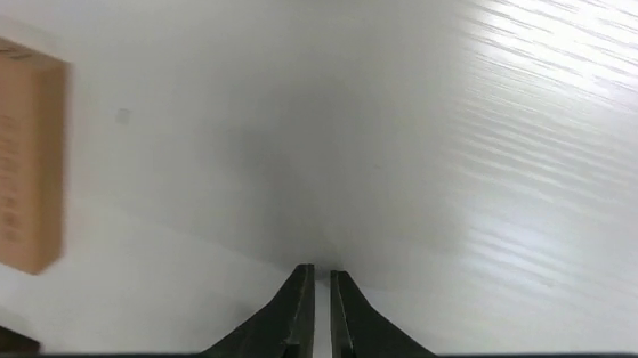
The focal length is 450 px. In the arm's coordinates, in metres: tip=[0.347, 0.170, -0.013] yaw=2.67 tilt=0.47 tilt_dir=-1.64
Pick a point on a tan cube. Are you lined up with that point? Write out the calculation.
Tan cube: at (13, 84)
Where the gripper would land: (319, 274)
Offset right in the image ≈ -0.084 m
Offset up in the image ≈ 0.063 m
Image right, in the arm's axes = (cos(yaw), sin(yaw)) = (cos(2.67), sin(2.67)) = (-0.891, 0.454)
Image up, in the arm's axes = (-sin(yaw), cos(yaw)) = (-0.454, -0.891)
Move = offset right * image right + offset up * image up = -0.084 * (-0.891, 0.454) + 0.063 * (-0.454, -0.891) = (0.046, -0.094) m
Target = tip + move = (0.347, 0.170) + (0.046, -0.094) = (0.393, 0.076) m
Length of the move = sqrt(0.046^2 + (-0.094)^2) = 0.105 m
Lined up (within 0.02 m)? 0.105 >= 0.02, so no
